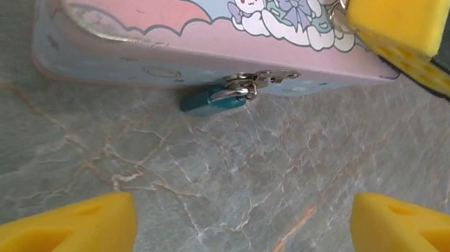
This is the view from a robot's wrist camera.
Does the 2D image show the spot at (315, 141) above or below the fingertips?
above

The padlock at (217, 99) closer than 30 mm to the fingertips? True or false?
false

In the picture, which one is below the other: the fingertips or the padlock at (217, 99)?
the fingertips

